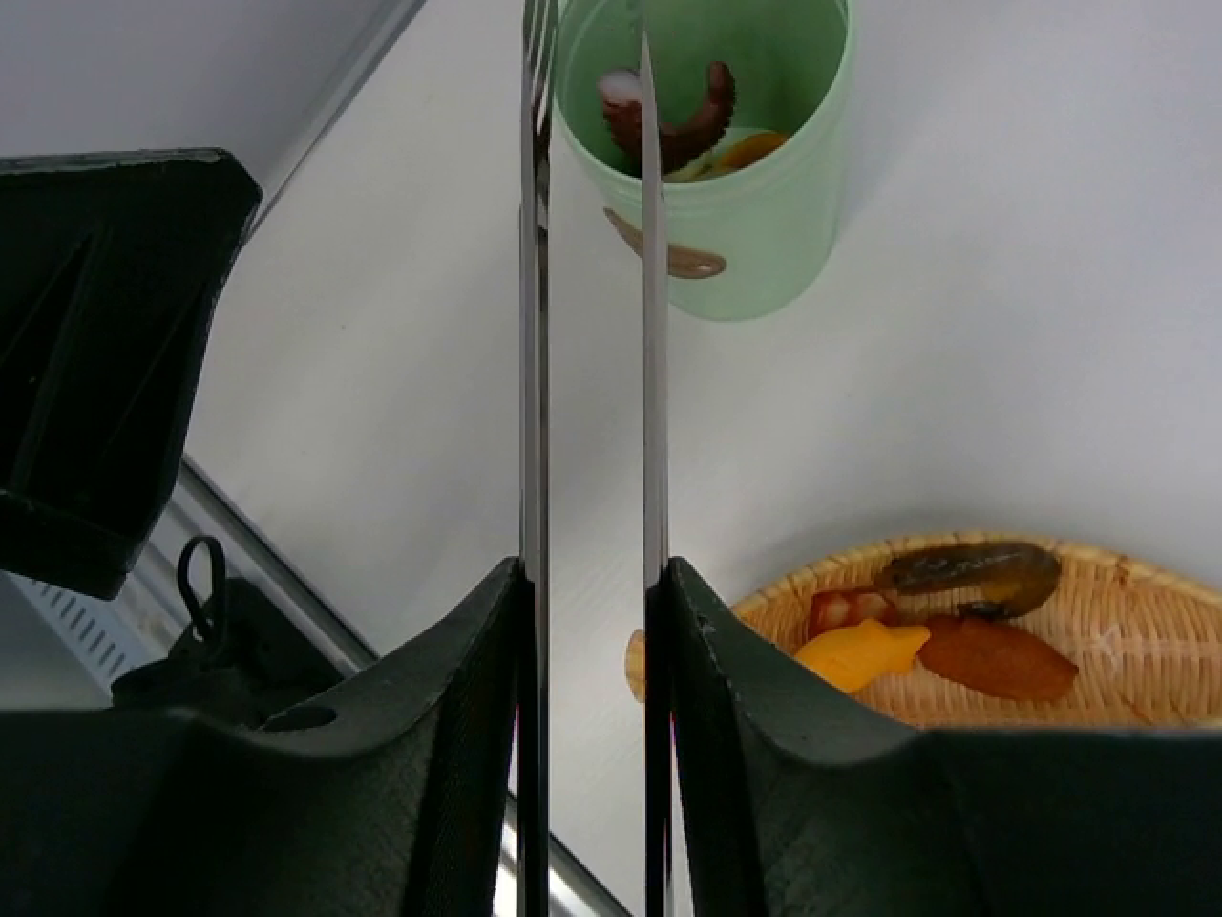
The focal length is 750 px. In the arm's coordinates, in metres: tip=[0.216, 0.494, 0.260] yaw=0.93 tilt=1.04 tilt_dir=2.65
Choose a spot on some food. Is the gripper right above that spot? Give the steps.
Food: pixel (990, 658)
Going straight down, the gripper lands at: (711, 572)
Offset right in the image ~ 0.126 m
Offset up in the image ~ -0.038 m
Image right, in the arm's axes = (cos(yaw), sin(yaw)) = (cos(0.93), sin(0.93)) = (0.598, 0.802)
Image up, in the arm's axes = (-sin(yaw), cos(yaw)) = (-0.802, 0.598)
Move = offset right * image right + offset up * image up = 0.126 * (0.598, 0.802) + (-0.038) * (-0.802, 0.598) = (0.106, 0.078) m
New position = tip + move = (0.216, 0.494) + (0.106, 0.078) = (0.322, 0.572) m
Distance to move = sqrt(0.106**2 + 0.078**2) = 0.132 m
Lined up (within 0.02 m)? 0.132 >= 0.02, so no
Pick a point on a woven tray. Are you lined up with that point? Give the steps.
Woven tray: pixel (1138, 629)
Going straight down, the gripper lands at: (711, 572)
Offset right in the image ~ 0.186 m
Offset up in the image ~ -0.025 m
Image right, in the arm's axes = (cos(yaw), sin(yaw)) = (cos(0.93), sin(0.93)) = (0.598, 0.802)
Image up, in the arm's axes = (-sin(yaw), cos(yaw)) = (-0.802, 0.598)
Move = offset right * image right + offset up * image up = 0.186 * (0.598, 0.802) + (-0.025) * (-0.802, 0.598) = (0.131, 0.134) m
New position = tip + move = (0.216, 0.494) + (0.131, 0.134) = (0.347, 0.628) m
Distance to move = sqrt(0.131**2 + 0.134**2) = 0.187 m
Lined up (within 0.02 m)? 0.187 >= 0.02, so no
